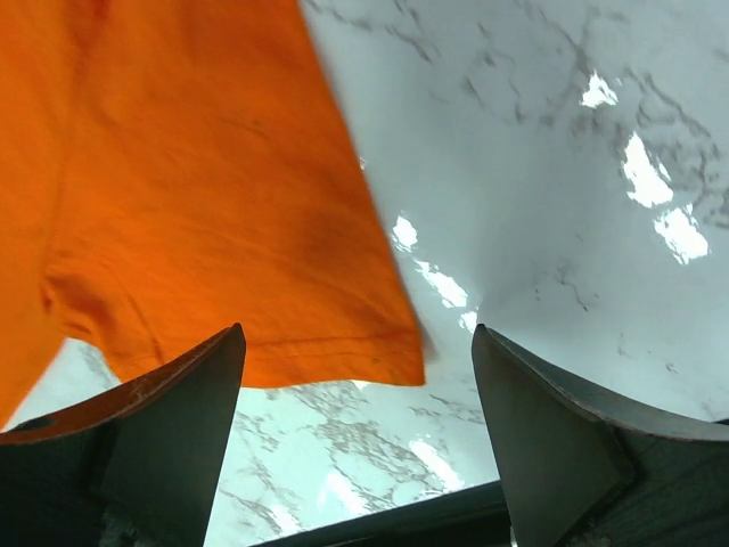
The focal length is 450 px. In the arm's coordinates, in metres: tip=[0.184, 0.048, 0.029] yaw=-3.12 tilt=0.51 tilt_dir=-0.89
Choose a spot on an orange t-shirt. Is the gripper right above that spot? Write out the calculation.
Orange t-shirt: at (186, 198)
Going straight down, the gripper lands at: (374, 307)
Gap right in the picture ≈ -0.075 m
Gap up in the picture ≈ 0.036 m
Picture right, in the arm's axes = (cos(yaw), sin(yaw)) = (cos(-3.12), sin(-3.12)) = (-1.000, -0.022)
Picture up, in the arm's axes = (-sin(yaw), cos(yaw)) = (0.022, -1.000)
Move = gap right * picture right + gap up * picture up = -0.075 * (-1.000, -0.022) + 0.036 * (0.022, -1.000) = (0.076, -0.034) m
New position = tip + move = (0.184, 0.048) + (0.076, -0.034) = (0.260, 0.014) m
Distance to move = sqrt(0.076^2 + (-0.034)^2) = 0.083 m
Lined up (within 0.02 m)? 0.083 >= 0.02, so no
